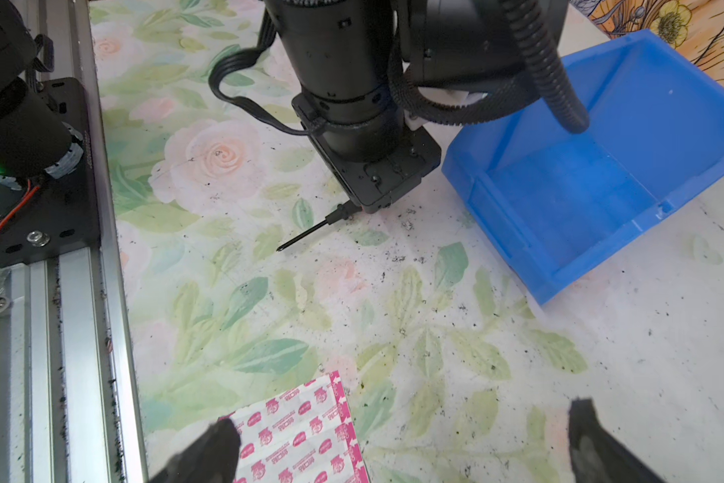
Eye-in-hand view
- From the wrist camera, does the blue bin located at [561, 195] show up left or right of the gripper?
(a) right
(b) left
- (a) right
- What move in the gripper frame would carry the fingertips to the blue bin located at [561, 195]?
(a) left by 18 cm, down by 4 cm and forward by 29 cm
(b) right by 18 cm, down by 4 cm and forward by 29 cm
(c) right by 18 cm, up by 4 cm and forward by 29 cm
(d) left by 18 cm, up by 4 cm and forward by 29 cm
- (b) right by 18 cm, down by 4 cm and forward by 29 cm
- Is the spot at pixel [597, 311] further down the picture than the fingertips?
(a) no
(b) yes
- (a) no
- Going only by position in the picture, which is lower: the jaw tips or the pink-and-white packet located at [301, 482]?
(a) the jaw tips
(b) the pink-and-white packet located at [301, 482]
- (b) the pink-and-white packet located at [301, 482]
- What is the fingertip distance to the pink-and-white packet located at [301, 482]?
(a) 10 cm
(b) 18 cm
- (b) 18 cm
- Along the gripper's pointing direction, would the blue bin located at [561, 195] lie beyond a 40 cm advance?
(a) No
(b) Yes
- (a) No
